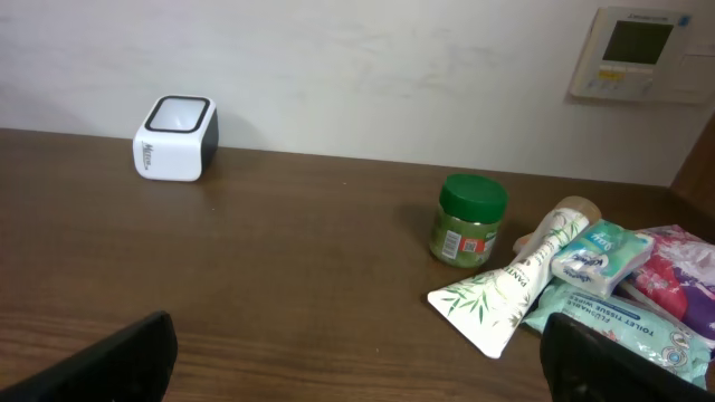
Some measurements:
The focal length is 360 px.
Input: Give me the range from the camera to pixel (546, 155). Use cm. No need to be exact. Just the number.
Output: 63
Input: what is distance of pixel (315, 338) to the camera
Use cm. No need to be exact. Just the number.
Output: 30
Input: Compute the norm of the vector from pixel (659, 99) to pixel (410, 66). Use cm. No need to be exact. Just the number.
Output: 40
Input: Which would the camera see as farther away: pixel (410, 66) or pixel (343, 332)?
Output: pixel (410, 66)
